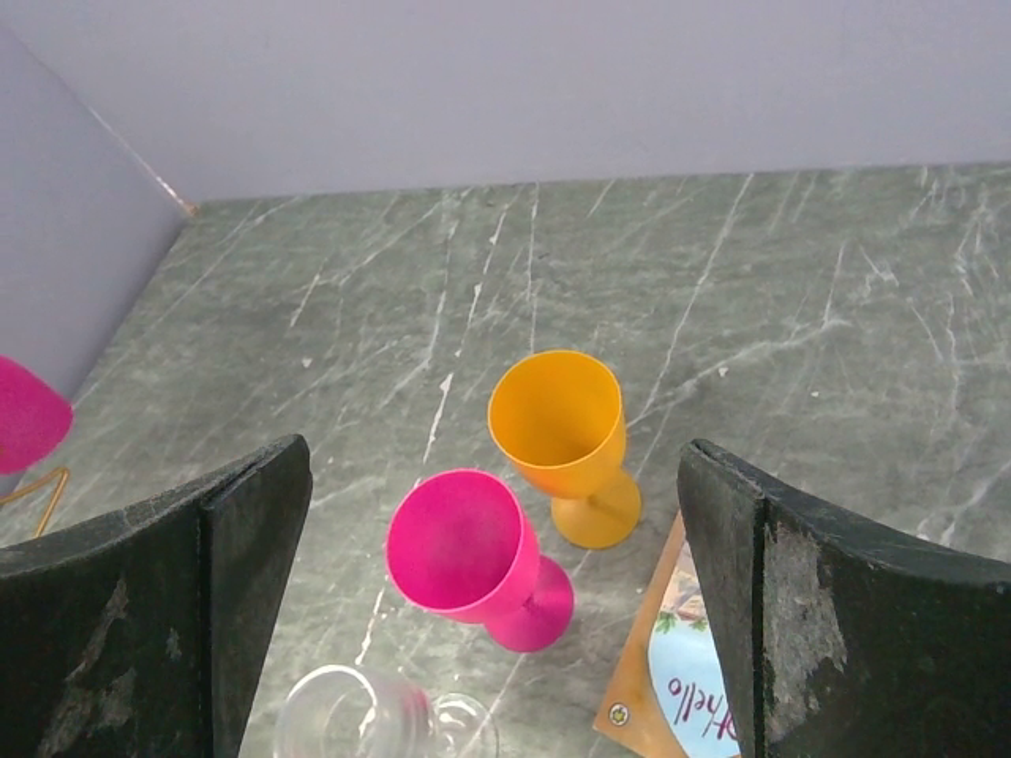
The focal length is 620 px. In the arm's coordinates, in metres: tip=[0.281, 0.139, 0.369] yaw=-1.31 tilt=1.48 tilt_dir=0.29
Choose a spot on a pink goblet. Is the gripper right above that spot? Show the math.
Pink goblet: pixel (465, 559)
Spot straight below the gripper: (653, 670)
Gap right in the image: about -0.111 m
Gap up in the image: about 0.061 m
Image right, in the arm's axes = (cos(yaw), sin(yaw)) = (cos(-1.31), sin(-1.31)) = (0.258, -0.966)
Image up, in the arm's axes = (-sin(yaw), cos(yaw)) = (0.966, 0.258)
Move = gap right * image right + gap up * image up = -0.111 * (0.258, -0.966) + 0.061 * (0.966, 0.258) = (0.030, 0.123) m
Goal = tip + move = (0.281, 0.139) + (0.030, 0.123) = (0.311, 0.262) m
Length of the move = sqrt(0.030^2 + 0.123^2) = 0.127 m
Lined up (within 0.02 m)? 0.127 >= 0.02, so no
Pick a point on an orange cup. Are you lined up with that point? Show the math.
Orange cup: pixel (556, 417)
Spot straight below the gripper: (653, 670)
Gap right in the image: about -0.041 m
Gap up in the image: about 0.153 m
Image right, in the arm's axes = (cos(yaw), sin(yaw)) = (cos(-1.31), sin(-1.31)) = (0.258, -0.966)
Image up, in the arm's axes = (-sin(yaw), cos(yaw)) = (0.966, 0.258)
Move = gap right * image right + gap up * image up = -0.041 * (0.258, -0.966) + 0.153 * (0.966, 0.258) = (0.137, 0.079) m
Goal = tip + move = (0.281, 0.139) + (0.137, 0.079) = (0.418, 0.218) m
Length of the move = sqrt(0.137^2 + 0.079^2) = 0.158 m
Lined up (within 0.02 m)? 0.158 >= 0.02, so no
